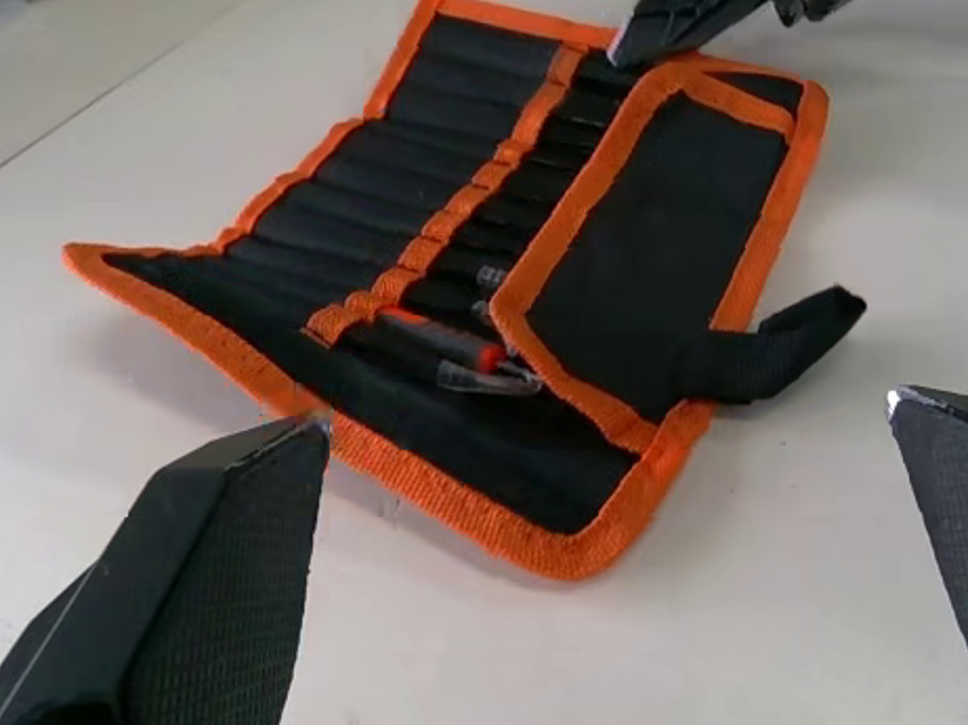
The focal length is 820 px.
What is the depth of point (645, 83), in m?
0.280
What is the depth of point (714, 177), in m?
0.258
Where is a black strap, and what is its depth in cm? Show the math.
Location: (733, 368)
Opposite edges: (682, 385), (855, 323)
Apparent size = √((855 - 682)² + (385 - 323)²) = 184 px
Actual size ≈ 4.9 cm
Depth = focal length · actual size / apparent size = 820 · 4.9 / 184 = 21.8 cm
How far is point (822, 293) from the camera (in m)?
0.214
